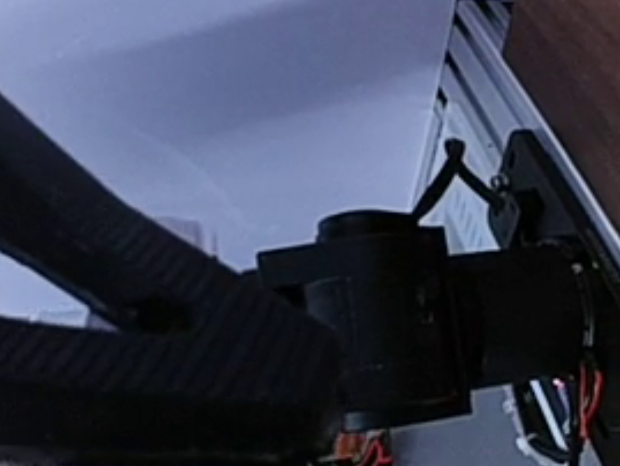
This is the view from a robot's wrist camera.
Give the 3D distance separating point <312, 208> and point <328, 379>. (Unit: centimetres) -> 52.9
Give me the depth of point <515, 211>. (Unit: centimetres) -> 39.5
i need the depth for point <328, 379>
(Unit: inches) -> 2.9
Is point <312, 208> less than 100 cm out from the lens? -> yes
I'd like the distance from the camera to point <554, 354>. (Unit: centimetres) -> 33.4
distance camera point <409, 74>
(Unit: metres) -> 0.521
